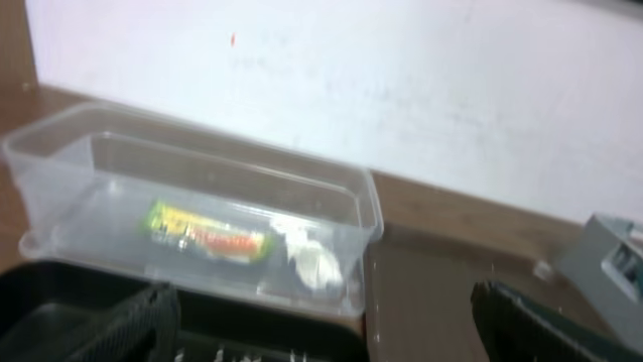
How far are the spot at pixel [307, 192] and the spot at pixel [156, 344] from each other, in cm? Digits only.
31.2

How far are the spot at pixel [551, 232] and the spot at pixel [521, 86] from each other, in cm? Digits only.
27.1

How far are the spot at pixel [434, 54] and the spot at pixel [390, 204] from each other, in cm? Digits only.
25.4

